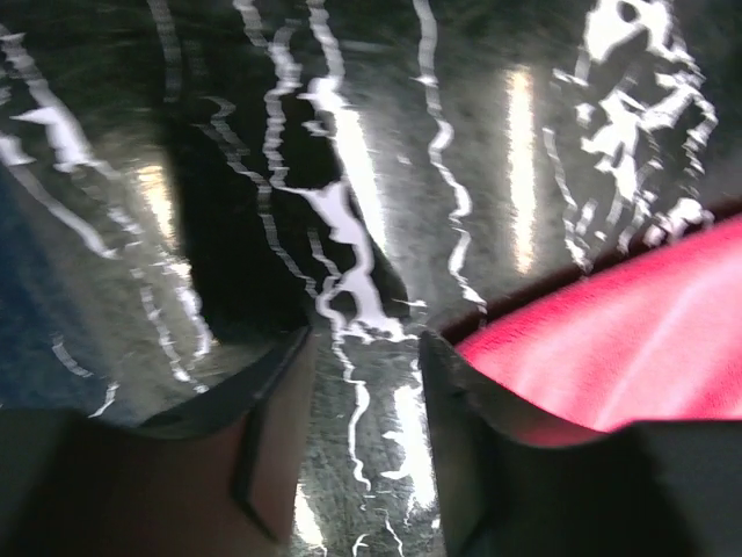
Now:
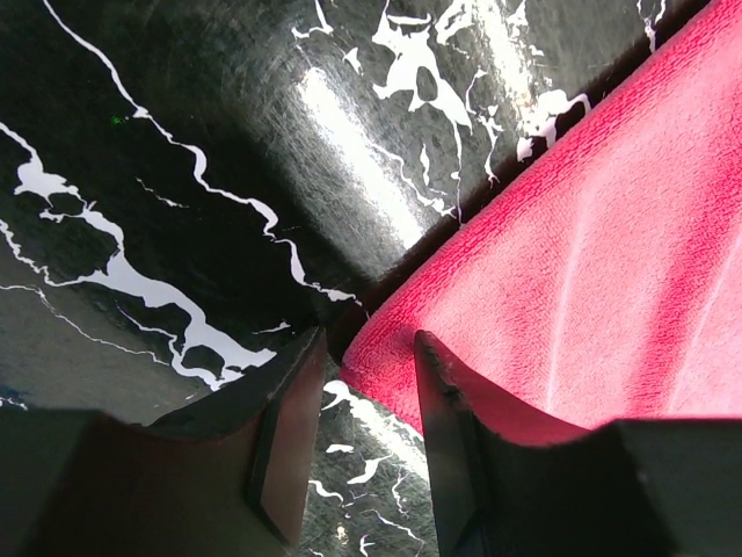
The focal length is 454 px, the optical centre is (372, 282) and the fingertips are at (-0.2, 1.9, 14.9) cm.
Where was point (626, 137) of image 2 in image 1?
[733, 257]
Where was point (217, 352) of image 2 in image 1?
[359, 303]
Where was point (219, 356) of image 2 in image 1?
[359, 308]
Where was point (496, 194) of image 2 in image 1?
[622, 262]
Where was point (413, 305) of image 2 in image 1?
[531, 326]
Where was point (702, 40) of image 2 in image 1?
out of view
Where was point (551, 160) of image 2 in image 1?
[677, 252]
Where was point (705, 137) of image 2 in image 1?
out of view
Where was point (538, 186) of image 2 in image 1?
[661, 268]
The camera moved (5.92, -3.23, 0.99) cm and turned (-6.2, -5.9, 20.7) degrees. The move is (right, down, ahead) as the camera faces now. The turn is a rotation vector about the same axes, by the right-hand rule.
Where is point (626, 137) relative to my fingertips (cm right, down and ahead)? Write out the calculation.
Match in image 1: (733, 257)
Lens distortion: small
Corrected for the turn = (733, 257) rotated by (6.2, 5.9, -20.7) degrees = (781, 52)
Parallax in x = 781 − 626 = 155 px
Pixels from centre = 781 − 372 = 409 px
Depth = (focal length × move right − pixels from centre × move ahead) / parallax = (454 × 5.92 − 409 × 0.99) / 155 = (2687.68 − 404.91) / 155 = 2282.77 / 155 = 14.7 cm
Right of the camera = (x − centre x) × depth / focal length = (626 − 372) × 14.7 / 454 = 8.2 cm
Down from the camera = (y − centre y) × depth / focal length = (137 − 282) × 14.7 / 454 = -4.7 cm
From the fingertips = (right, down, depth) − fingertips = (8.2, -4.7, 14.7) − (-0.2, 1.9, 14.9) = (8.4, -6.6, -0.2) cm
Between the fingers? no
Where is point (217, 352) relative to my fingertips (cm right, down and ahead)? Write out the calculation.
Match in image 1: (359, 303)
Lens distortion: small
Corrected for the turn = (359, 303) rotated by (6.2, 5.9, -20.7) degrees = (404, 250)
Parallax in x = 404 − 217 = 187 px
Pixels from centre = 404 − 372 = 32 px
Depth = (focal length × move right − pixels from centre × move ahead) / parallax = (454 × 5.92 − 32 × 0.99) / 187 = (2687.68 − 31.68) / 187 = 2656 / 187 = 14.2 cm
Right of the camera = (x − centre x) × depth / focal length = (217 − 372) × 14.2 / 454 = -4.8 cm
Down from the camera = (y − centre y) × depth / focal length = (352 − 282) × 14.2 / 454 = 2.2 cm
From the fingertips = (right, down, depth) − fingertips = (-4.8, 2.2, 14.2) − (-0.2, 1.9, 14.9) = (-4.6, 0.3, -0.7) cm
Between the fingers? maybe
